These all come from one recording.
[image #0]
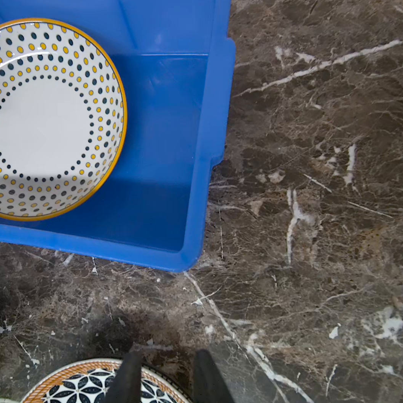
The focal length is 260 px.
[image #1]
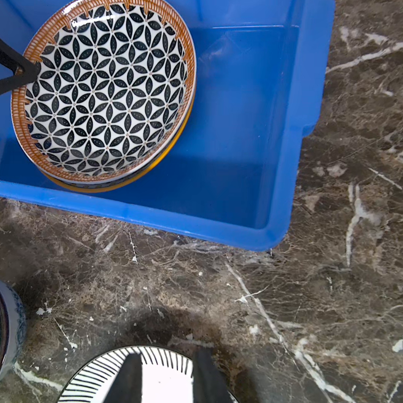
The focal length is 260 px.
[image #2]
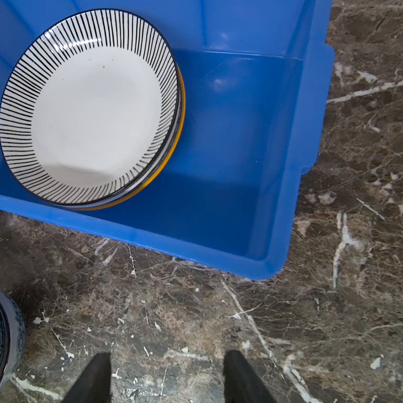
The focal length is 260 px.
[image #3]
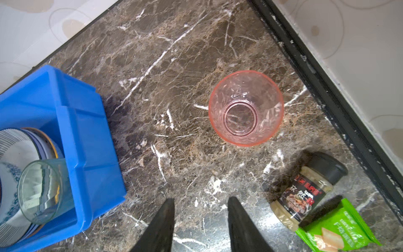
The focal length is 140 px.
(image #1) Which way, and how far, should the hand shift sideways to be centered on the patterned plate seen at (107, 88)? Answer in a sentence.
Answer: It's 6.6 cm to the left.
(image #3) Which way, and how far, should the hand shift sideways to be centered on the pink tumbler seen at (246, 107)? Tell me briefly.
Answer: Close to 8.1 cm to the right.
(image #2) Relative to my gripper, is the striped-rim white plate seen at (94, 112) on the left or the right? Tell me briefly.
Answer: Should be left.
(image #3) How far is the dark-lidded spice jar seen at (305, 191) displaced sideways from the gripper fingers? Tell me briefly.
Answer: Approximately 13.9 cm to the right.
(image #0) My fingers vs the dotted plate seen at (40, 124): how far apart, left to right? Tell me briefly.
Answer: 14.9 cm to the left, roughly.
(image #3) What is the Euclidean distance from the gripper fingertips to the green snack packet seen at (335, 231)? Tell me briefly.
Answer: Roughly 22.0 cm.
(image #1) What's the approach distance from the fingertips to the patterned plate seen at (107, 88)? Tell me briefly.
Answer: Around 26.8 cm forward.
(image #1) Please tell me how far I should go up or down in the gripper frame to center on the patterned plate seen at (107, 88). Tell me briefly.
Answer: About 8.0 cm up.
